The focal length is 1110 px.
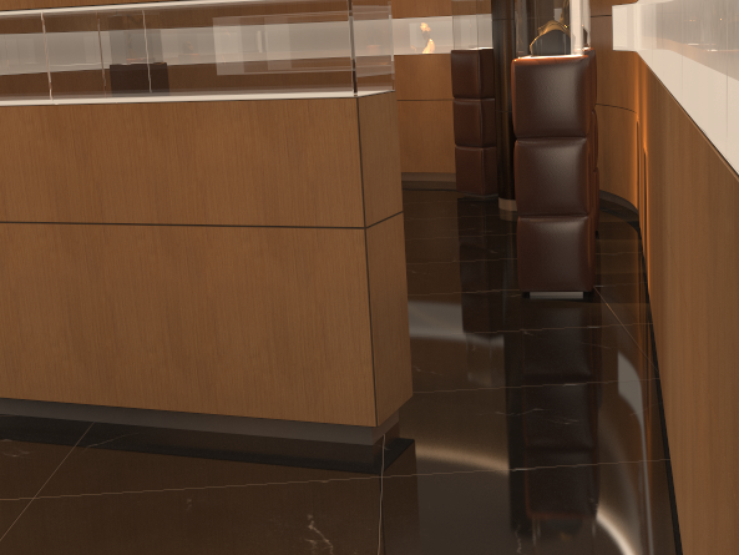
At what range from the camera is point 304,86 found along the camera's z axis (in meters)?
4.37

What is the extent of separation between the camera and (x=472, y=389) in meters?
5.28

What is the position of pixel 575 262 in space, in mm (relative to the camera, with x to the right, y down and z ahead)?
(1289, -93, 6852)

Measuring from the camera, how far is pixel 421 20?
12.3 meters

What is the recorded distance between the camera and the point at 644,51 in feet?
21.7

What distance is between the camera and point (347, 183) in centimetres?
438

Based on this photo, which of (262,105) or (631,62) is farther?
(631,62)

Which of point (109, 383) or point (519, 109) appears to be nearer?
point (109, 383)

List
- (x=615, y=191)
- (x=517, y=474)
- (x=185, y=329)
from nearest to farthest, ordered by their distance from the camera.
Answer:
(x=517, y=474) < (x=185, y=329) < (x=615, y=191)

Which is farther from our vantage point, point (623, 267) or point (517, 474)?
point (623, 267)

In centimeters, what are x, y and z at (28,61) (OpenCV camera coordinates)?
(-146, -93, 485)

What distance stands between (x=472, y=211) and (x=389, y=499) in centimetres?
654

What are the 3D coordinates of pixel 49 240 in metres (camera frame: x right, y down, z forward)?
(-1.41, -0.17, 5.01)

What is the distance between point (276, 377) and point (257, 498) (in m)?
0.64

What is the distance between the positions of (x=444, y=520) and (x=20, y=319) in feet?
7.65

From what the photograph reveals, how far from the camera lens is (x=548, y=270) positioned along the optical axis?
22.6ft

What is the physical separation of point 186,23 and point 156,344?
139 centimetres

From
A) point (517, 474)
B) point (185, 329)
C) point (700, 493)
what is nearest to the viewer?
point (700, 493)

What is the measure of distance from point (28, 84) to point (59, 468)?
5.38 feet

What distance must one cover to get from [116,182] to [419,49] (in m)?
8.05

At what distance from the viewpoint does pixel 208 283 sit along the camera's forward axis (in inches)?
186

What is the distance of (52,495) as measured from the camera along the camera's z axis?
14.4ft

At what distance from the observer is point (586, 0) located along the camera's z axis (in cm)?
851
